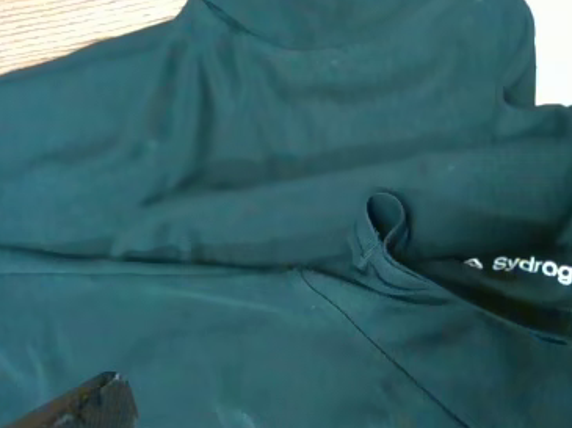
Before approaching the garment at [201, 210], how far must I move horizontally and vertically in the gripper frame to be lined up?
10.9 centimetres left, 6.7 centimetres down

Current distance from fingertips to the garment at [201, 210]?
27.1 centimetres

